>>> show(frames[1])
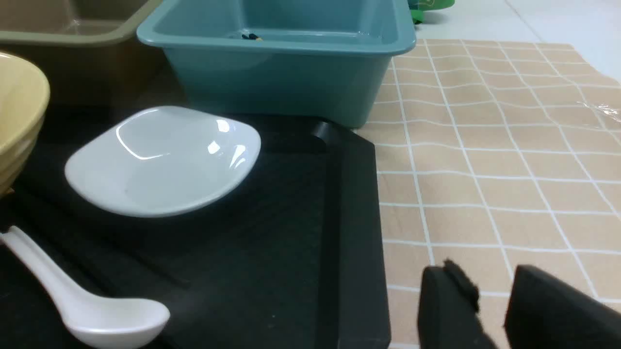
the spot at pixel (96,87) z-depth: 41.4cm.
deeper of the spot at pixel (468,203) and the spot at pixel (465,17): The spot at pixel (465,17).
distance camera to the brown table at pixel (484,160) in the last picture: 38.5cm.
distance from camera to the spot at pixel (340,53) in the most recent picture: 34.4cm.
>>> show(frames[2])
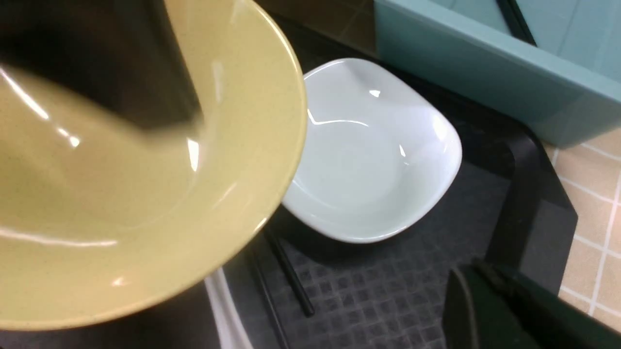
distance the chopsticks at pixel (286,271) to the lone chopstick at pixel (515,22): 28.4cm.
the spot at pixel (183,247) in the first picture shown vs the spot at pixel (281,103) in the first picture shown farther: The spot at pixel (281,103) in the first picture shown.
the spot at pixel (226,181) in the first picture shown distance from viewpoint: 32.0cm.
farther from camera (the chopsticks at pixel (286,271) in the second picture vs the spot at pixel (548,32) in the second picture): The spot at pixel (548,32) in the second picture.
